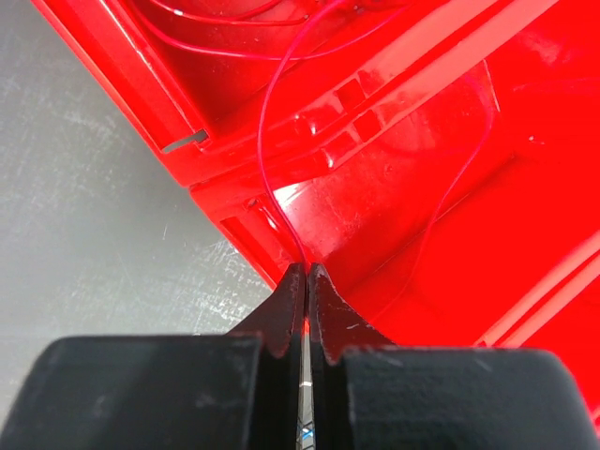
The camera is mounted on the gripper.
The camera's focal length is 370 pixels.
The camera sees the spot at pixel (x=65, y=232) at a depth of 15.6 cm.
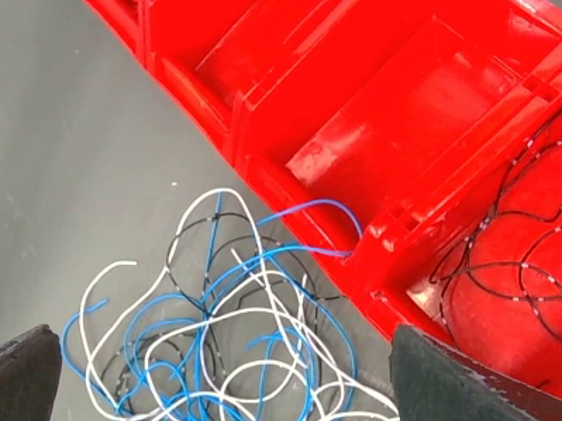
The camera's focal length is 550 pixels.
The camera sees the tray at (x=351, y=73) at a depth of 37.8 cm.
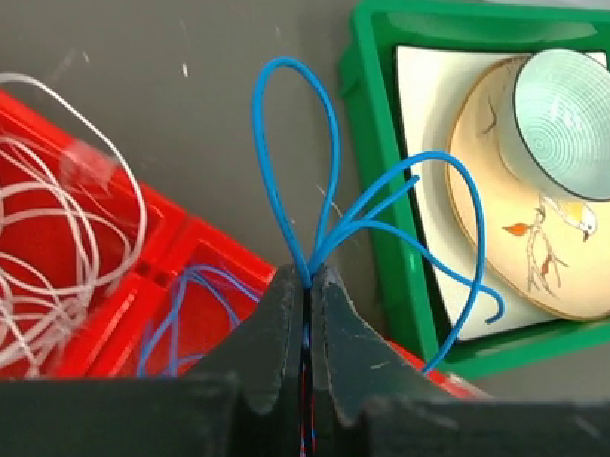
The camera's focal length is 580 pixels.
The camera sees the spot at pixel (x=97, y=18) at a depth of 36.8 cm.
